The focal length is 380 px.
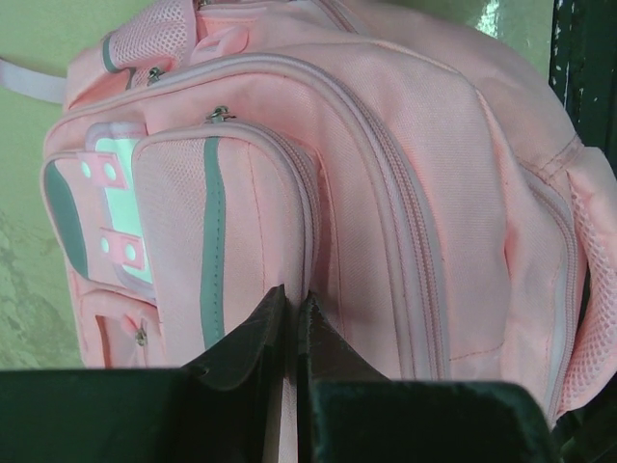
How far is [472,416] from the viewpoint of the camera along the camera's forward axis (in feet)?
0.101

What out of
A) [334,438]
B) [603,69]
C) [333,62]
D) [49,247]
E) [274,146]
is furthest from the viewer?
[49,247]

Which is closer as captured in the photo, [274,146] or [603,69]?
[274,146]

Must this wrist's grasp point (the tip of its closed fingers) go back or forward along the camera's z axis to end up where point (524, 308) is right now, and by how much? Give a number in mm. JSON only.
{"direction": "forward", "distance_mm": 33}

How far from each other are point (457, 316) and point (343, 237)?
0.214 ft

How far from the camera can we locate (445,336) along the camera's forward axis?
164 mm

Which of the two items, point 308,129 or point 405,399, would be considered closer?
point 405,399

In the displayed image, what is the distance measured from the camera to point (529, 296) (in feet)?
0.595

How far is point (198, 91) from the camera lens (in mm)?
181

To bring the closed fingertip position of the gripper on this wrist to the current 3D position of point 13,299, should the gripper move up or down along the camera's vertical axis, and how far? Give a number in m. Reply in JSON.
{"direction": "down", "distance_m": 0.057}

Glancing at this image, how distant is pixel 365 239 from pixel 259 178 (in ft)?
0.161

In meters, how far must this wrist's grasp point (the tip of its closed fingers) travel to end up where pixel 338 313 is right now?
0.021

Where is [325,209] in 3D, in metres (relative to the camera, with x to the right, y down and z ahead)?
(0.004, -0.010, 0.155)

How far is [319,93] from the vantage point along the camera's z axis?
156 mm

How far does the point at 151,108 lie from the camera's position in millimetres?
195

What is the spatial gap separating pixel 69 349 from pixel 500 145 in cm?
53.1

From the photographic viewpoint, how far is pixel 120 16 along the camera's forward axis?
1.098 ft

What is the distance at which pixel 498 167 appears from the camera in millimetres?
166

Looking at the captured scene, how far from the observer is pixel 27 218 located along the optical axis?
42.2 centimetres

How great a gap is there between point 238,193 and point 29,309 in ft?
1.515

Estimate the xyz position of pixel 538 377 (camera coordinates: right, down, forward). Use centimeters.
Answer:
(11.3, 7.2, 18.7)

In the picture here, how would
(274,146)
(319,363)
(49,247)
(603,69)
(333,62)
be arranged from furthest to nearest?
(49,247)
(603,69)
(333,62)
(274,146)
(319,363)

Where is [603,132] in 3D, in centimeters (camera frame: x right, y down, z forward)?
(22.1, -7.8, 28.4)

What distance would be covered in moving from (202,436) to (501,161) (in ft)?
0.546

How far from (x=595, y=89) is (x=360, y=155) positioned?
0.241m

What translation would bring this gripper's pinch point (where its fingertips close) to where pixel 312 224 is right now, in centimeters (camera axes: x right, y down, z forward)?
(0.7, -2.8, -0.1)
